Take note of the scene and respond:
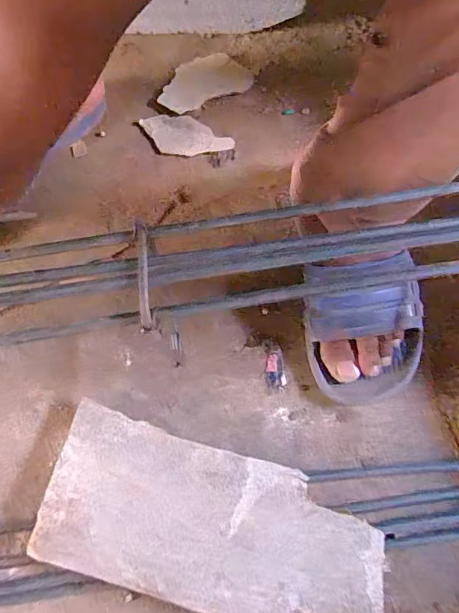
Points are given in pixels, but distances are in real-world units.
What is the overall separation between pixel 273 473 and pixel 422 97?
0.295m

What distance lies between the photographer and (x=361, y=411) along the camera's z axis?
42.0 cm

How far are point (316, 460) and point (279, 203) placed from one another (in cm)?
26.3

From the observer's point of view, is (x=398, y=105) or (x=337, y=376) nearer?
(x=398, y=105)

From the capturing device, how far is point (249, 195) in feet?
1.608

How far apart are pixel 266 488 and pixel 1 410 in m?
0.248

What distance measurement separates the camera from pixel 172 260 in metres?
0.285

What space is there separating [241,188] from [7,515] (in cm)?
38.1

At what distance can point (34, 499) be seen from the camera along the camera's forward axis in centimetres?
39.6

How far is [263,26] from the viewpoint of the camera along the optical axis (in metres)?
0.567

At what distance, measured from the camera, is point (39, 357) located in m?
0.432

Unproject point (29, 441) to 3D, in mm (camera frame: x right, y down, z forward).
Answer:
(-180, 117, 412)

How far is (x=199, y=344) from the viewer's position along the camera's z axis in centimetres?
43.3

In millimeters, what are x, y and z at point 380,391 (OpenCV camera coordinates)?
(136, 73, 420)

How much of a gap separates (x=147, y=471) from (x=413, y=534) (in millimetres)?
223

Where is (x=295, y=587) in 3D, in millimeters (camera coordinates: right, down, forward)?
(47, 199, 355)

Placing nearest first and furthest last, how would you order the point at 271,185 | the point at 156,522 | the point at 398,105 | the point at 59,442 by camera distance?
the point at 398,105 → the point at 156,522 → the point at 59,442 → the point at 271,185

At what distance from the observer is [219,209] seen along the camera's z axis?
1.557 ft

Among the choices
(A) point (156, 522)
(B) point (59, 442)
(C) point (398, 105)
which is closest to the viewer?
(C) point (398, 105)

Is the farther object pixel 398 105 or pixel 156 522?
pixel 156 522

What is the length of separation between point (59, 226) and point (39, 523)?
0.278m

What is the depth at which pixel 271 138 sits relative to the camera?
0.519m
